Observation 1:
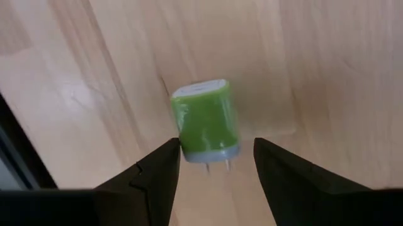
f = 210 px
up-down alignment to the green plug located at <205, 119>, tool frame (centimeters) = 1.9 up
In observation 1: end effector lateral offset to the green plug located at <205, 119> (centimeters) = 0.8 left
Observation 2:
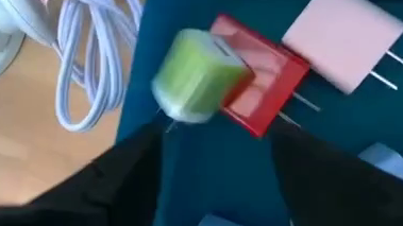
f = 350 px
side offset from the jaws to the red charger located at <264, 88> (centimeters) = 2.8 right
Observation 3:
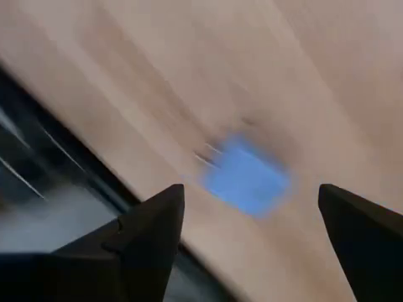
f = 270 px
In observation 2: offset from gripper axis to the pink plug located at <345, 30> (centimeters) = 6.2 right, 1.9 up
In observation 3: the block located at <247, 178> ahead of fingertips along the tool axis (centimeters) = 9.5
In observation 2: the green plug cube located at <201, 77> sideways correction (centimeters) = 0.5 left
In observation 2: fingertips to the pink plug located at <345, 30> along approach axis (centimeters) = 6.2
